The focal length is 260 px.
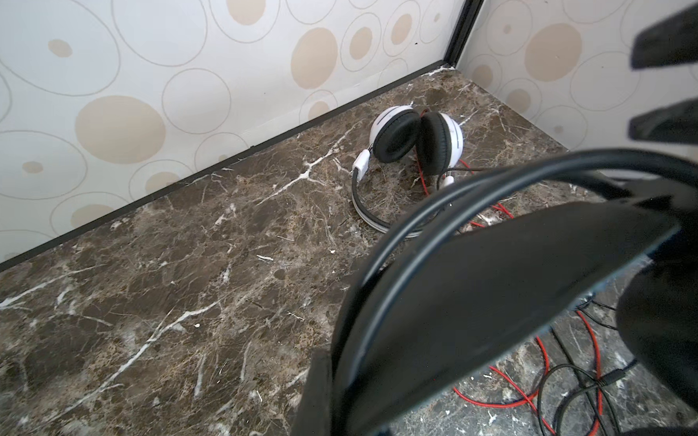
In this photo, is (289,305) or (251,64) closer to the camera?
(289,305)

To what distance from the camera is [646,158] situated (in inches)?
2.98

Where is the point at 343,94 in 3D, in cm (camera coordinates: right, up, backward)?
(-1.5, 26.4, -59.7)

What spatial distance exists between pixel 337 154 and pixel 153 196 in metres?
0.34

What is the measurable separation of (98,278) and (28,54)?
0.862 ft

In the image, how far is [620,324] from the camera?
0.12m

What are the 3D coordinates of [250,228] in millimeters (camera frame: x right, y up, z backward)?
(-160, -15, -419)

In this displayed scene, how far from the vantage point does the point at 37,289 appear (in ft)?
1.14

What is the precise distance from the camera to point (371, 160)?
514mm

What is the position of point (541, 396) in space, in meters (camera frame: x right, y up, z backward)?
(0.238, -0.207, -0.342)

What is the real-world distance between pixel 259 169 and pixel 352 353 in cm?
45.2

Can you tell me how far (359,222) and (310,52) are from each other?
0.30 metres

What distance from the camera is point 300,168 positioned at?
48.7 cm

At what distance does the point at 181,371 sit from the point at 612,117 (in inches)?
33.65

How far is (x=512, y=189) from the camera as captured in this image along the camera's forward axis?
0.07 meters

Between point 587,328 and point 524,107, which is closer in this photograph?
point 587,328

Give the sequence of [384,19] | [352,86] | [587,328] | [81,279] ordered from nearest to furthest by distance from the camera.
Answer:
[81,279], [587,328], [384,19], [352,86]

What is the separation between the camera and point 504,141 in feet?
1.86

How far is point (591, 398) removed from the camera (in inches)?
13.86

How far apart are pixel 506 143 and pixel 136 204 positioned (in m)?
0.72

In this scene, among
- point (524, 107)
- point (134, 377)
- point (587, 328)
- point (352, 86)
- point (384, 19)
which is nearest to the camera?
point (134, 377)

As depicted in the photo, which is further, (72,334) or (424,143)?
(424,143)

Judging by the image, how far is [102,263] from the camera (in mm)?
370
